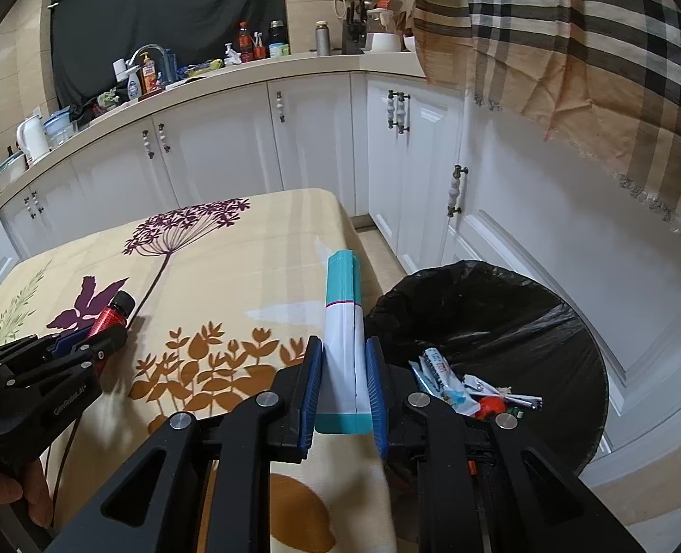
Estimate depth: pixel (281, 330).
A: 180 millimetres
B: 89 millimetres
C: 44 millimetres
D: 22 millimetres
A

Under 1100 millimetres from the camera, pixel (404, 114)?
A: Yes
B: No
A

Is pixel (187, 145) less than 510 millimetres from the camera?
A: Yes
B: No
B

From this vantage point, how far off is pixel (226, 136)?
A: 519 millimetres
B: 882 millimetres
B

